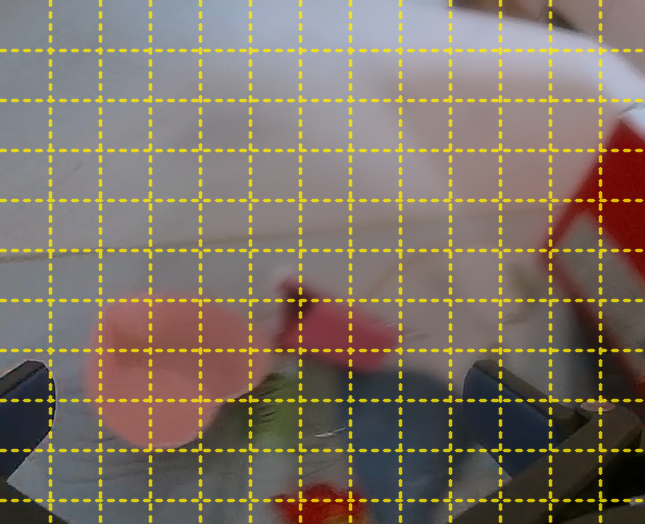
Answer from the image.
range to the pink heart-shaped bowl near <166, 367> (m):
0.260
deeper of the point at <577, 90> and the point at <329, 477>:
point at <577, 90>
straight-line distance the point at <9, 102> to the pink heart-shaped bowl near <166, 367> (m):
0.207
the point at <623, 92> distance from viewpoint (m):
0.616
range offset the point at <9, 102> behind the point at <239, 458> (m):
0.110
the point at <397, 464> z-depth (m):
0.261
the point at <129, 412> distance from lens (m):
0.230
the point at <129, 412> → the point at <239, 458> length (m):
0.045
